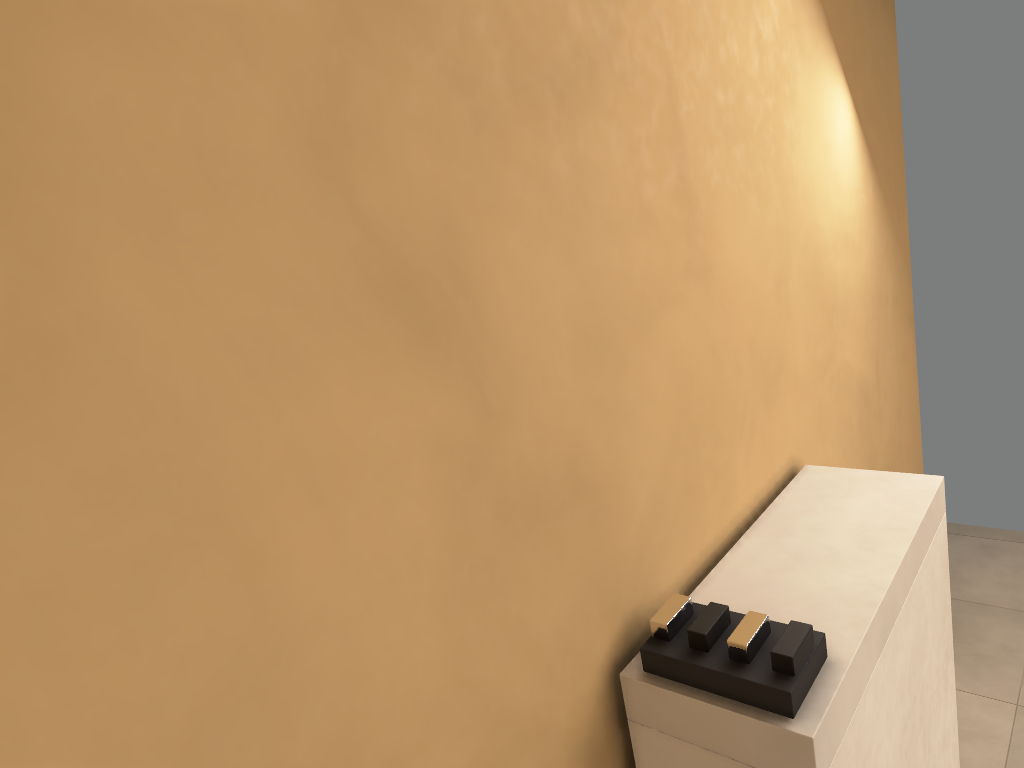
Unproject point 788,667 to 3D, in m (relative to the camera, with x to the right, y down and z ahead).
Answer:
(0.359, 0.368, 0.908)

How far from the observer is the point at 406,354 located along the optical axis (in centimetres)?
75.8

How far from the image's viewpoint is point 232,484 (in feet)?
2.008

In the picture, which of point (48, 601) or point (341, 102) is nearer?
point (48, 601)

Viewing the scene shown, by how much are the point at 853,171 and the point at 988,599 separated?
1.641 meters

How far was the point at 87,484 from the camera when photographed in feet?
1.729

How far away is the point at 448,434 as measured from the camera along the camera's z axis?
0.806m

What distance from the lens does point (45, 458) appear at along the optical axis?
0.506 metres

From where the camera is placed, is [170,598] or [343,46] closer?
[170,598]

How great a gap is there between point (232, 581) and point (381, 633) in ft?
0.610

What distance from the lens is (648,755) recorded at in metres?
1.053

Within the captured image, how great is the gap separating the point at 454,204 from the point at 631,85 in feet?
1.509

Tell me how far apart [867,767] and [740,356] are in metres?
0.728

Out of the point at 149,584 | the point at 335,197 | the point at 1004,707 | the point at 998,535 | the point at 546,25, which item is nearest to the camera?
the point at 149,584

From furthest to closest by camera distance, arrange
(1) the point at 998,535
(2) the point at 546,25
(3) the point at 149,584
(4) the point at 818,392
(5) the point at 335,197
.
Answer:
(1) the point at 998,535 → (4) the point at 818,392 → (2) the point at 546,25 → (5) the point at 335,197 → (3) the point at 149,584

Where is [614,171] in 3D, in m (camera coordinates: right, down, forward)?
(0.155, -0.322, 1.060)

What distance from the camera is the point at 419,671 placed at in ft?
2.544

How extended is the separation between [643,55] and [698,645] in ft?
2.977

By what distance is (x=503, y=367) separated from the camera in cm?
87.5

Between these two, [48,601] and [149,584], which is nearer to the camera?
[48,601]

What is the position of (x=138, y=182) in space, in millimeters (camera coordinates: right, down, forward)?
(-295, -159, 552)

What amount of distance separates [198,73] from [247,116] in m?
0.050

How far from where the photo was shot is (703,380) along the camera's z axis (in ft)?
4.217
